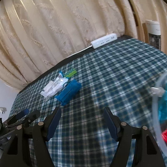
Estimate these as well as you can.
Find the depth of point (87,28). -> 403 mm.
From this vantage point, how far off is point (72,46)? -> 478 mm.
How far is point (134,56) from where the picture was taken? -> 256 mm.
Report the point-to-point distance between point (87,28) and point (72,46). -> 159 mm.
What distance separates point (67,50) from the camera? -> 488 mm.
